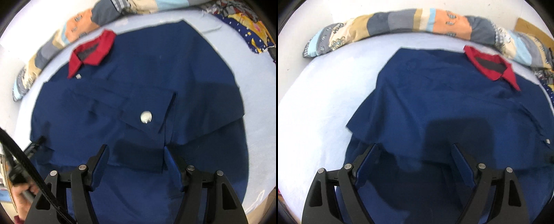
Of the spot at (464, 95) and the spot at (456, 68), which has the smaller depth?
spot at (464, 95)

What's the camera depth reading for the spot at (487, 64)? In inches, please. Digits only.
9.1

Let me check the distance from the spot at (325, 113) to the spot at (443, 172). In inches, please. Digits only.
9.7

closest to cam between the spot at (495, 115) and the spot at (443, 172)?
spot at (443, 172)

